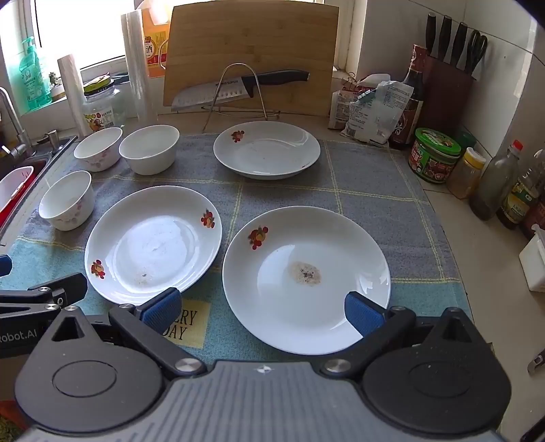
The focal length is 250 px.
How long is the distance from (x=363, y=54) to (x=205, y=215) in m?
0.501

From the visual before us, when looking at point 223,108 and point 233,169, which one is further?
point 223,108

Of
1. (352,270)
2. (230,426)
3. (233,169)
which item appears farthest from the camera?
(233,169)

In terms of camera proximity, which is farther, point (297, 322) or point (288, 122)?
point (288, 122)

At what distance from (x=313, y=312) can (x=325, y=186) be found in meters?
0.214

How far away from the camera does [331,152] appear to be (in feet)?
1.501

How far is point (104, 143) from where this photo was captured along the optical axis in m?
0.433

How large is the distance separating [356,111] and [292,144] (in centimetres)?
16.4

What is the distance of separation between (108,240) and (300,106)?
416 millimetres

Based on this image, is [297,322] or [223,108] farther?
[223,108]

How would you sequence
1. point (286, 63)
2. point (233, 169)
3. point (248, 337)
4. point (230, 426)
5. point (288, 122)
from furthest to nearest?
point (288, 122) > point (286, 63) > point (233, 169) > point (248, 337) > point (230, 426)

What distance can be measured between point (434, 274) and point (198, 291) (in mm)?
307

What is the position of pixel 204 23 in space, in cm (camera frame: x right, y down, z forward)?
(-12.5, -44.1, 38.3)

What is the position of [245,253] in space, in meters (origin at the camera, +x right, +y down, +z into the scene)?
(-0.021, 0.022, 0.286)

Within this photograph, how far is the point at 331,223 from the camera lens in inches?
12.11

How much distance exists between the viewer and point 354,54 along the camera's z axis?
47.6cm

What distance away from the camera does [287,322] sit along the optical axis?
0.247 metres

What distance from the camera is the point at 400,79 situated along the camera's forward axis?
17.93 inches

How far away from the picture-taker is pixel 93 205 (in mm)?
338

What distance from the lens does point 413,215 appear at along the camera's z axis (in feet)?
1.168

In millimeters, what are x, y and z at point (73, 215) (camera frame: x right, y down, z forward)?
(-280, -27, 294)

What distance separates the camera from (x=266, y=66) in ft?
1.381

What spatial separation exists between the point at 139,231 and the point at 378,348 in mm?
329
